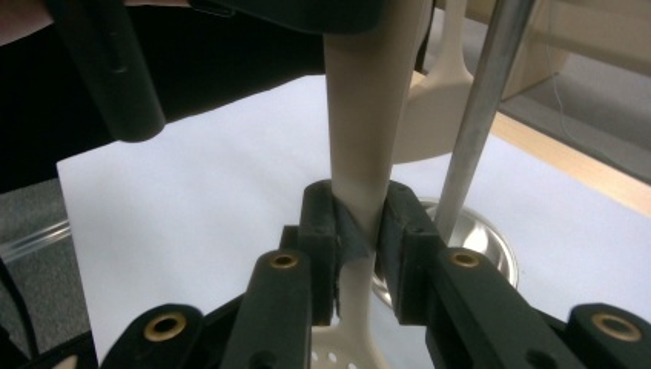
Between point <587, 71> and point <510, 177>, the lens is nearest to point <510, 177>.
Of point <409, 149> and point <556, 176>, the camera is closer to point <409, 149>.
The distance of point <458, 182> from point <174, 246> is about 0.277 m.
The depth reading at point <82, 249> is 0.339 m.
